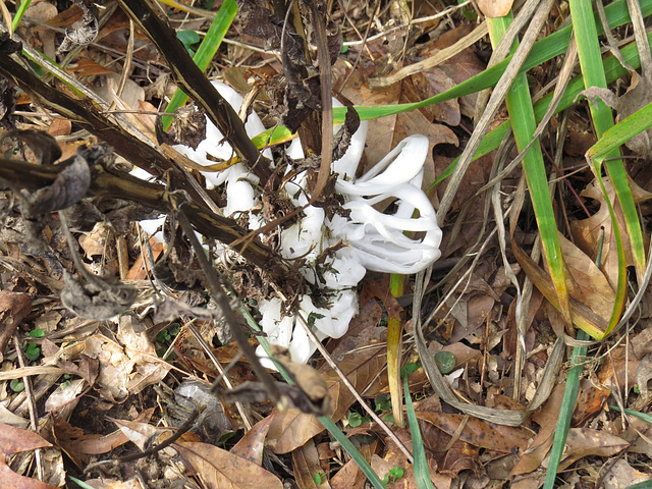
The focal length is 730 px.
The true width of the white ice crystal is 13 cm.
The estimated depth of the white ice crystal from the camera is 35 cm.
